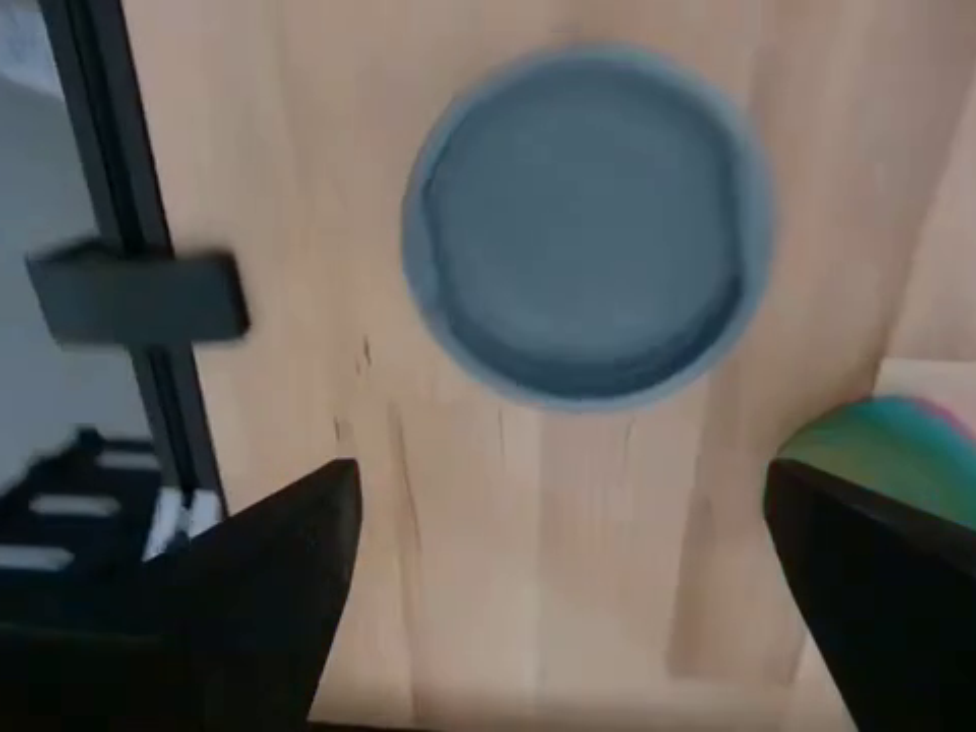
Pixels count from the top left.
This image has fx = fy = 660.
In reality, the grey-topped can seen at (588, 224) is 9.4 centimeters wide.
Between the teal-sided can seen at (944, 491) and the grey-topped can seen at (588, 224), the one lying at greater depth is the grey-topped can.
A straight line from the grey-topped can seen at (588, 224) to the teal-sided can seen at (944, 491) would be 10.1 centimeters long.
